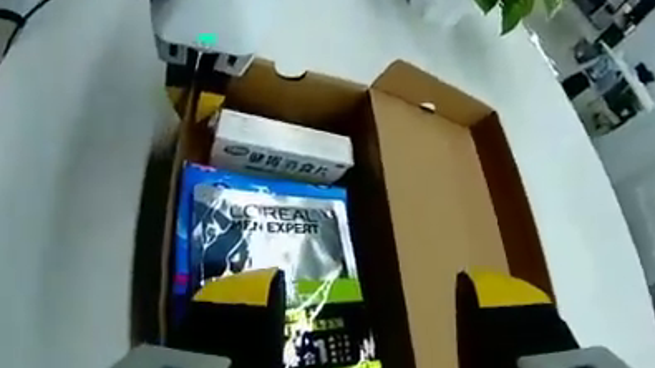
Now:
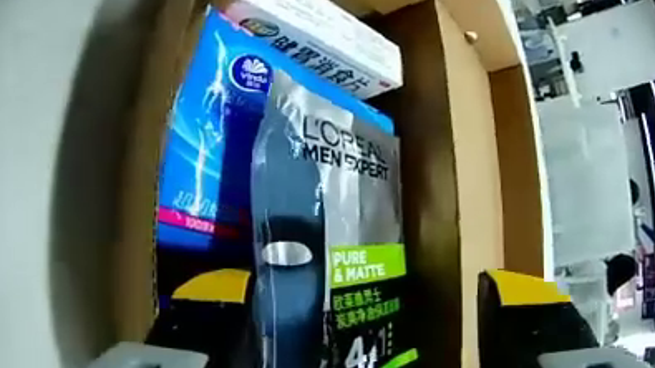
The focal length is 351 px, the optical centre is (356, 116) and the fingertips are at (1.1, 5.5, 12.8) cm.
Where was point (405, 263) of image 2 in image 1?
[361, 293]
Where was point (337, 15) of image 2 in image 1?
[287, 130]
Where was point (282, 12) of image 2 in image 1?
[246, 138]
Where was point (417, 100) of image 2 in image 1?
[368, 170]
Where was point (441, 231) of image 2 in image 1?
[388, 263]
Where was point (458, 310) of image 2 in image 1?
[406, 326]
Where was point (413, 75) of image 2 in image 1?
[367, 152]
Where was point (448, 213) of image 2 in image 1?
[390, 248]
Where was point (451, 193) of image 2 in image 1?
[390, 233]
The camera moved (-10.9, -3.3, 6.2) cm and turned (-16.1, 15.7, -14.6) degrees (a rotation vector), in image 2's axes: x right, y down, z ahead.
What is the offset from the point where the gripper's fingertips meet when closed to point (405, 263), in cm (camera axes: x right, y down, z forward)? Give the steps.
Same point in image 1: (361, 293)
Lens distortion: significant, but it mostly cancels in the depth
With the camera's turn undone = (361, 293) rotated by (16.1, -15.7, 14.6) degrees = (236, 172)
Shift in x = 236 − 405 = -169 px
Pixels from centre = 236 − 356 = -120 px
Depth = (focal length × move right − pixels from centre × move ahead) ÷ shift = (351 × (-10.9) − (-120) × 6.2) ÷ (-169) = (-3825.9 − (-744)) ÷ (-169) = -3081.9 ÷ (-169) = 18.2 cm
Right of the camera ≈ 2.8 cm
Down from the camera ≈ 8.3 cm
From the fingertips = (right, down, depth) − fingertips = (2.8, 8.3, 18.2) − (1.1, 5.5, 12.8) = (1.7, 2.8, 5.4) cm
If I closed now, would that point be between the fingertips? no
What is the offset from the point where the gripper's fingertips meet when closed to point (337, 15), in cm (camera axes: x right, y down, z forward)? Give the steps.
Same point in image 1: (287, 130)
Lens distortion: small
With the camera's turn undone = (287, 130) rotated by (16.1, -15.7, 14.6) degrees = (186, -8)
Shift in x = 186 − 337 = -151 px
Pixels from centre = 186 − 356 = -170 px
Depth = (focal length × move right − pixels from centre × move ahead) ÷ shift = (351 × (-10.9) − (-170) × 6.2) ÷ (-151) = (-3825.9 − (-1054)) ÷ (-151) = -2771.9 ÷ (-151) = 18.4 cm
Right of the camera = (x − centre x) × depth ÷ focal length = (337 − 356) × 18.4 ÷ 351 = -1.0 cm
Down from the camera = (y − centre y) × depth ÷ focal length = (15 − 116) × 18.4 ÷ 351 = -5.3 cm
From the fingertips = (right, down, depth) − fingertips = (-1.0, -5.3, 18.4) − (1.1, 5.5, 12.8) = (-2.1, -10.8, 5.6) cm
If I closed now, would that point be between the fingertips? no
